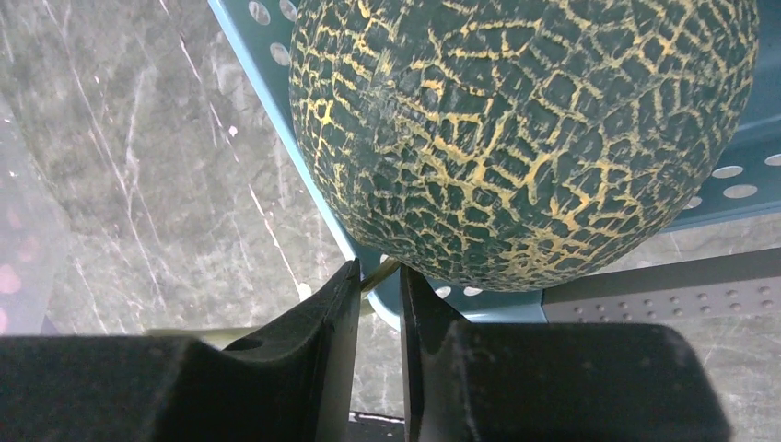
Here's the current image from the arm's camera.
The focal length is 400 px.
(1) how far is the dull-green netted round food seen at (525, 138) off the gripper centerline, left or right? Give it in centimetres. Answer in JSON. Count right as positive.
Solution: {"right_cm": 2.9}
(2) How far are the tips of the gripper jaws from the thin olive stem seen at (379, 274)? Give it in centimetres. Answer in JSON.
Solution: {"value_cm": 0.8}
